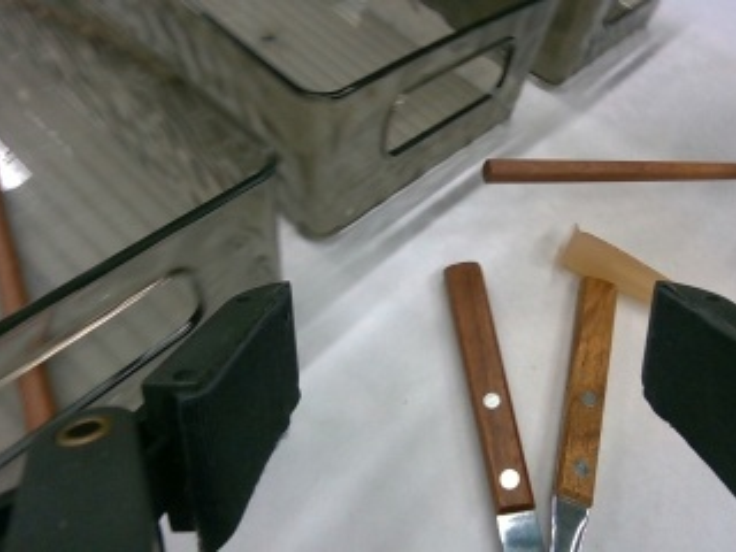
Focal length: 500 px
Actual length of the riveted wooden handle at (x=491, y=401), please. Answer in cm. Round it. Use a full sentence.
Along its longest axis, the riveted wooden handle at (x=491, y=401) measures 9 centimeters.
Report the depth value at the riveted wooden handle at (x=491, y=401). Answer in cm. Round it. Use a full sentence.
The riveted wooden handle at (x=491, y=401) is at a depth of 18 centimeters.
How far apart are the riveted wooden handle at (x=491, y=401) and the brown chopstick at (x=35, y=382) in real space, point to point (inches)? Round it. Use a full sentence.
The 3D distance between the riveted wooden handle at (x=491, y=401) and the brown chopstick at (x=35, y=382) comes to 6 inches.
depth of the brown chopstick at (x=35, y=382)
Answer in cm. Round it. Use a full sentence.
The distance from the camera to the brown chopstick at (x=35, y=382) is 16 centimeters.
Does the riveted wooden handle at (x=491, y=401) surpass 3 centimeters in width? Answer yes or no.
No.
